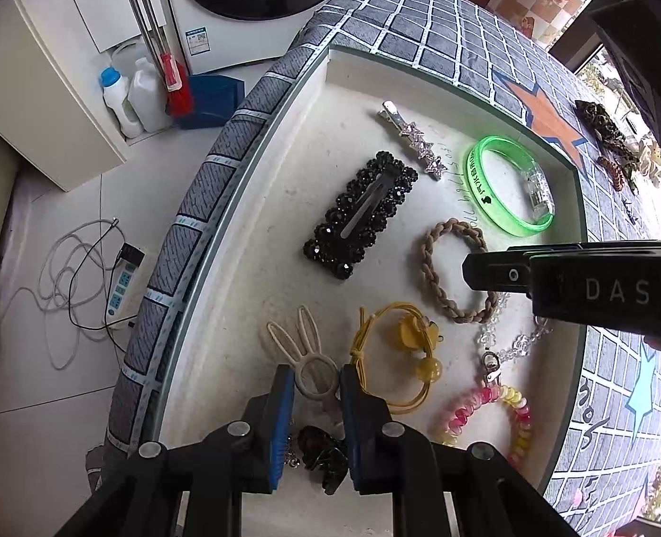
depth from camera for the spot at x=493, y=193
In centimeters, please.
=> Roughly 16.0 cm from the viewpoint.
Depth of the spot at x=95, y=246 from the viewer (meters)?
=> 0.661 m or so.
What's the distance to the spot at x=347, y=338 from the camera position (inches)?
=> I'd estimate 5.5 in.
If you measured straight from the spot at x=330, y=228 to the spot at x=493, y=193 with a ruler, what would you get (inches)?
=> It's about 4.2 in.
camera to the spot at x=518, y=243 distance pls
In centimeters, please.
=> Depth: 17.1 cm.
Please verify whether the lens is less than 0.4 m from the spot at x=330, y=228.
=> Yep
